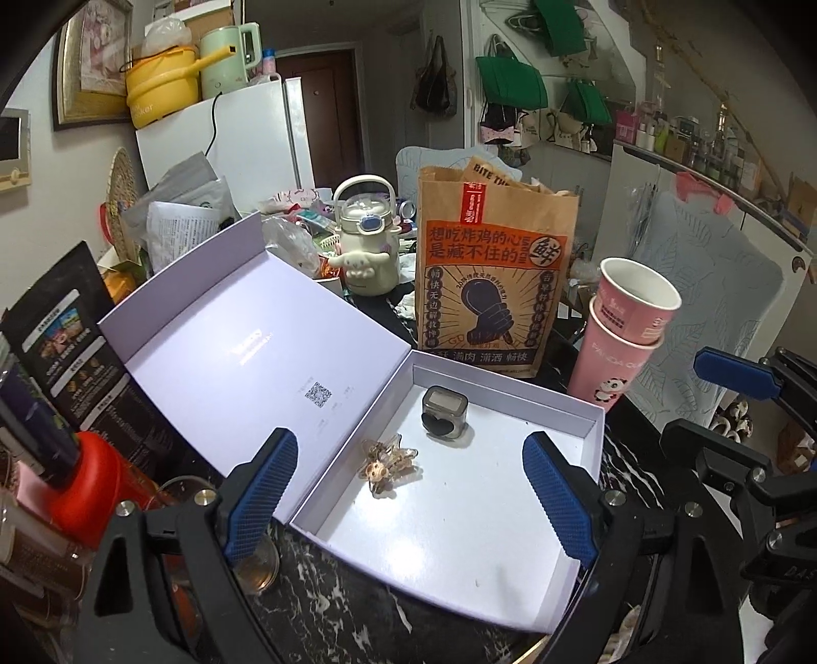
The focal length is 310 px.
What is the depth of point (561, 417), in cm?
30.0
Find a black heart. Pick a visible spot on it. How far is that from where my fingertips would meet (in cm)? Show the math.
Where the fingertips would meet: pixel (406, 427), depth ≈ 13.1 cm
Black heart: pixel (445, 412), depth ≈ 29.6 cm
Ahead = object depth - fingertip depth = 29.6 - 13.1 = 16.5 cm
Right of the fingertips ≈ 3.6 cm
Down from the fingertips ≈ 3.0 cm
Distance = √(ahead² + right² + down²) = √(16.5² + 3.6² + 3.0²) = 17.2 cm
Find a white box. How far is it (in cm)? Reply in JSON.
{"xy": [511, 598], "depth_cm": 19.2}
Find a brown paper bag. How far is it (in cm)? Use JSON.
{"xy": [493, 276], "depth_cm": 29.2}
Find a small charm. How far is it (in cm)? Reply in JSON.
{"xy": [388, 463], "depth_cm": 27.4}
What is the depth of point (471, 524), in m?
0.250
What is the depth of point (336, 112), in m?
2.829
